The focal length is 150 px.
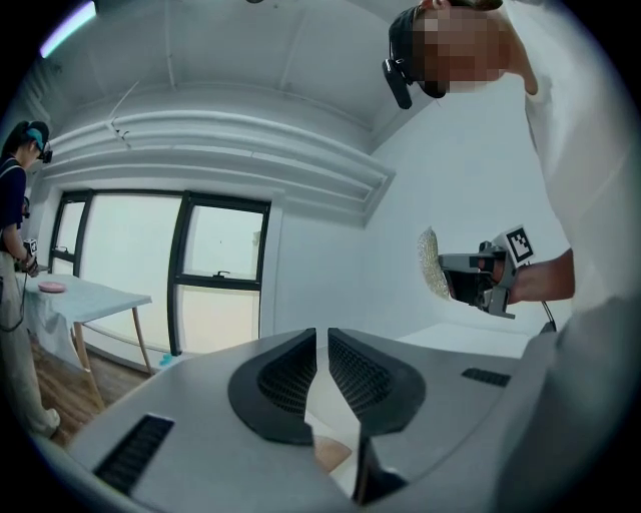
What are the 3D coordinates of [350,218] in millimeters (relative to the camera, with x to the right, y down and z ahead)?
(294, -387, 1625)

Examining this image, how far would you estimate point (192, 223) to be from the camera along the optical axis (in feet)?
4.141

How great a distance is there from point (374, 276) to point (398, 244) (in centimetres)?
40.8

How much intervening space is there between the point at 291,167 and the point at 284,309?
130.8 centimetres

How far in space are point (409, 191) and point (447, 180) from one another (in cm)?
34.7

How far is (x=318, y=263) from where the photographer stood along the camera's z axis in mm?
1439

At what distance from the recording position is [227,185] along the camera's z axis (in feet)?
3.962

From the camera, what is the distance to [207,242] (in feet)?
4.316

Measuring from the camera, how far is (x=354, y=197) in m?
1.683

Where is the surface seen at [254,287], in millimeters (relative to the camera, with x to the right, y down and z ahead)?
(-684, 331, 1423)

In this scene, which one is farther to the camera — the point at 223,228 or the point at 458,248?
the point at 223,228

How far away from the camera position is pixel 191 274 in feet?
4.018

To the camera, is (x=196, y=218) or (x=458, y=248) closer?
(x=458, y=248)

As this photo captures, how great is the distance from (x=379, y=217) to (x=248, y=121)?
140.5cm

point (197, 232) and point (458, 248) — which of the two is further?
point (197, 232)

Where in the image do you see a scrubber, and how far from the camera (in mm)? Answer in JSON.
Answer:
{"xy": [431, 264], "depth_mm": 227}

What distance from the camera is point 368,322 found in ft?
4.794

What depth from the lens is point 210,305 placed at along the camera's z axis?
1.281 m
